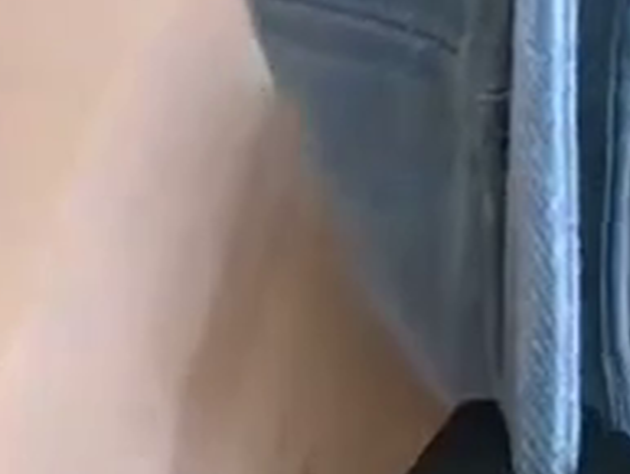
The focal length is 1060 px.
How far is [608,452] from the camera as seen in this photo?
88 mm

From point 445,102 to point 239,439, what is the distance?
0.10 metres

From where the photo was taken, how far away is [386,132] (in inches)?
5.00

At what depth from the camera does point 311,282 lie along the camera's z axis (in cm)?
22.2

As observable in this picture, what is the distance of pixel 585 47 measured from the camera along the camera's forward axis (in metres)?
0.10

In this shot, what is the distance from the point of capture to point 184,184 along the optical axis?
0.23 metres

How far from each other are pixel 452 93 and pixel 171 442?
105 mm

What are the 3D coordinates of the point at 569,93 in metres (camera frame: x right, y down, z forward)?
(0.024, -0.013, 0.096)

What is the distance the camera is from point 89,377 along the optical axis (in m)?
0.20

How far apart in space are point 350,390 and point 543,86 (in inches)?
4.82

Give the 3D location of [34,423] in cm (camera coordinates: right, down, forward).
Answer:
(-4.9, 3.3, 19.5)

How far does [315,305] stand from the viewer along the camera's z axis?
21.9 centimetres

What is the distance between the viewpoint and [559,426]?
8.7cm

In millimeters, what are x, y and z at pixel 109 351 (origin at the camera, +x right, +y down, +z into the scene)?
(-38, 22, 206)

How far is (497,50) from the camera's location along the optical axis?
0.344 ft

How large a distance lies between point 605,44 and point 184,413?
0.12m
